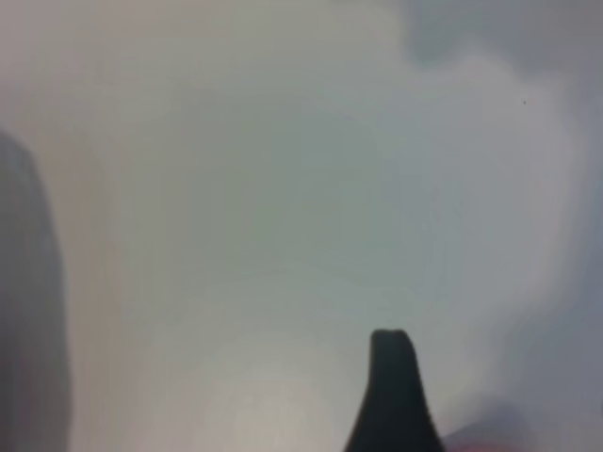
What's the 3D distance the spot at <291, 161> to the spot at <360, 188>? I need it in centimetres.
Roughly 3.9 cm.
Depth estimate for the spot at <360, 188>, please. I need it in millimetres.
I'd estimate 252 mm.
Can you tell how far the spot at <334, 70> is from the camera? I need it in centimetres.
25.0 cm or so.
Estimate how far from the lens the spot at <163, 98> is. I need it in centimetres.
That's 25.7 cm.
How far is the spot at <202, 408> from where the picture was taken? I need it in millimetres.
That's 261 mm.
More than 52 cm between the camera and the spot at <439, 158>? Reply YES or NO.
NO.
